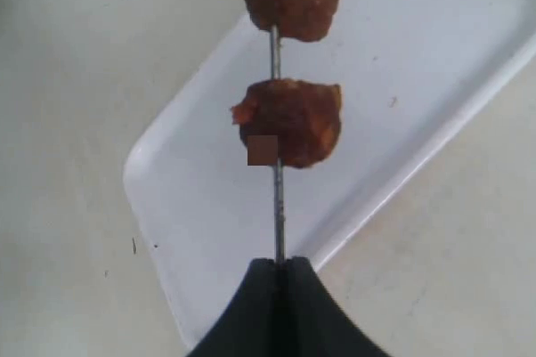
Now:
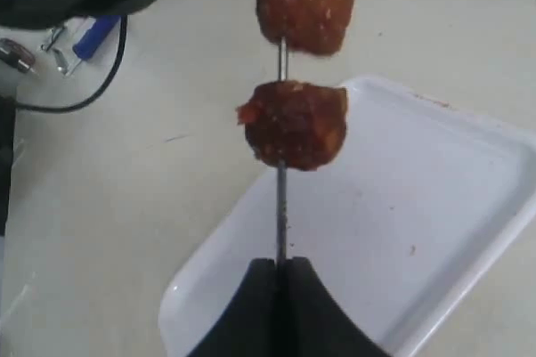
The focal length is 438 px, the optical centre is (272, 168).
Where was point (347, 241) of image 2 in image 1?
hidden
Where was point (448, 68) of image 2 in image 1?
out of view
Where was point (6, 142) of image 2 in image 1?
out of view
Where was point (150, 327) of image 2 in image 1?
[116, 188]
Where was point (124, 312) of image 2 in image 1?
[88, 174]
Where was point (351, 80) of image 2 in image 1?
out of view
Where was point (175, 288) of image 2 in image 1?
[140, 149]
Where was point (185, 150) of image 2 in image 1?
[148, 4]
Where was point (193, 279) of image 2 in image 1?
[159, 140]
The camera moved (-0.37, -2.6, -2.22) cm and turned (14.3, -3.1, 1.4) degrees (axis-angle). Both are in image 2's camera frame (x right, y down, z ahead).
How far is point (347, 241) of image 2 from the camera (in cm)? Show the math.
In image 1: hidden, so can't triangulate
Depth by eye ≈ 28.6 cm
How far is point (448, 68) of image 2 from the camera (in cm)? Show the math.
In image 1: out of view, so can't triangulate
Depth by eye ≈ 31.1 cm
